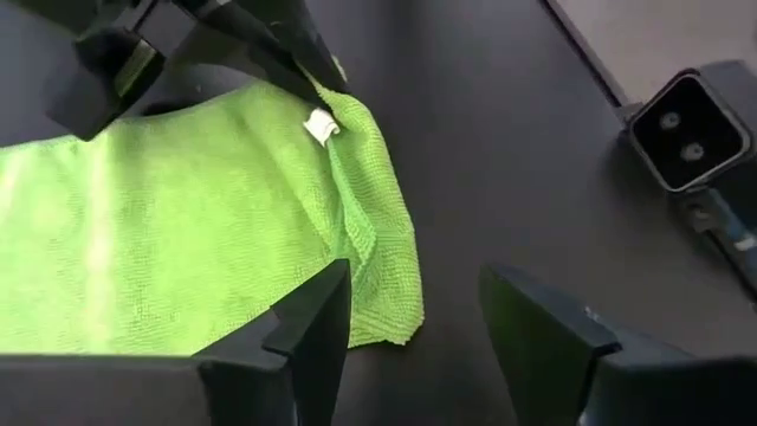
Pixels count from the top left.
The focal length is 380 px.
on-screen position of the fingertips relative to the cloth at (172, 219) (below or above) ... below
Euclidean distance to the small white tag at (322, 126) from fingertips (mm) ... 116
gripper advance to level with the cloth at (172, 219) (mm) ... 82
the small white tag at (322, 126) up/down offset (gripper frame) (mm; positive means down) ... -32
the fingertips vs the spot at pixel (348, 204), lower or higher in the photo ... lower
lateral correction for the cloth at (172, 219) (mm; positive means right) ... -115
